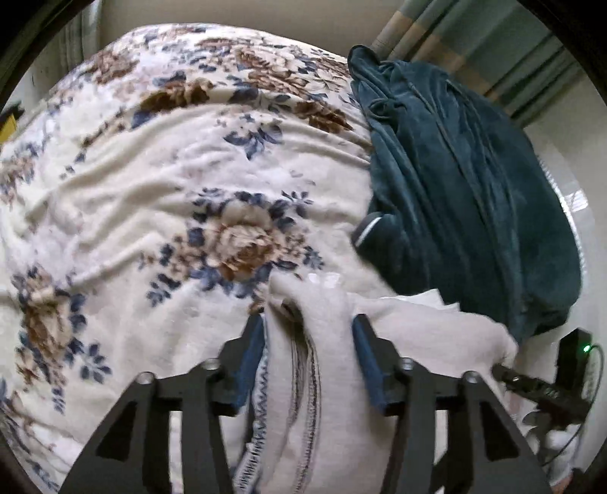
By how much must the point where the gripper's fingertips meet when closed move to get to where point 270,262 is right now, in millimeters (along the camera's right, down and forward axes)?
(-42, -29, 153)

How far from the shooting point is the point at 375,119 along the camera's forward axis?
0.423 metres

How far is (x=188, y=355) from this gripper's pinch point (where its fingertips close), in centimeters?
16.5

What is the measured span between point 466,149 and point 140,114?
0.626 metres

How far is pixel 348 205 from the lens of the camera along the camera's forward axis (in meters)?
0.353

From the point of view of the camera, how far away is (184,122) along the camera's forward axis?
0.308 m

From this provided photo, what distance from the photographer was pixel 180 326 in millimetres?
220

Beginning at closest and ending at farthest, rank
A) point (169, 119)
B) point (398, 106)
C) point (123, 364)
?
point (123, 364)
point (169, 119)
point (398, 106)

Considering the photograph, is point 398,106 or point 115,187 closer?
point 115,187

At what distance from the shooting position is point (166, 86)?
303mm

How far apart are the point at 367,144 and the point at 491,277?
13.48 inches

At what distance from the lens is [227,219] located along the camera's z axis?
11.20 inches

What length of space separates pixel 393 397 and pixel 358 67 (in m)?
0.765

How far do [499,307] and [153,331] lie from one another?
52.7 cm

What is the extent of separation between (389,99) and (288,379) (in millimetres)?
565

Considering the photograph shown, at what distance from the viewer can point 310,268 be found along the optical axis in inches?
11.85

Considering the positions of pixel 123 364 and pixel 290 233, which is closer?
pixel 123 364

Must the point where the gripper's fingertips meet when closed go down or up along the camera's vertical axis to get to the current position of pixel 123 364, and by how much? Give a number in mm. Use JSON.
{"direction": "down", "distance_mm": 82}

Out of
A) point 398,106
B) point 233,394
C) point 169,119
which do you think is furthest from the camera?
point 398,106

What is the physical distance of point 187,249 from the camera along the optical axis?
0.254m

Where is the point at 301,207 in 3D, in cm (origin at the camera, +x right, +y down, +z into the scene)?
(-0.3, -7.1, 32.3)

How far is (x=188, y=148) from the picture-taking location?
29.6cm

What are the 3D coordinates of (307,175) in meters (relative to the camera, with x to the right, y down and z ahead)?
(0.004, -0.127, 0.345)

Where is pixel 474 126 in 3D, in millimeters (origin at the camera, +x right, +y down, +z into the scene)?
(388, -299, 359)

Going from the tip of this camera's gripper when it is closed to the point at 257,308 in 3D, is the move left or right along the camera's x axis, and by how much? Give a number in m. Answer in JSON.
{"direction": "left", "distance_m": 0.053}

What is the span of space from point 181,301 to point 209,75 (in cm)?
45.9
